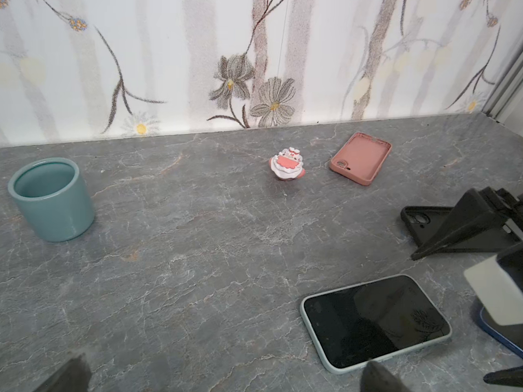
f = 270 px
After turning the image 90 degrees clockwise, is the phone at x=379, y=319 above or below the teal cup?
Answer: below
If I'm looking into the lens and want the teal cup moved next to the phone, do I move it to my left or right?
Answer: left
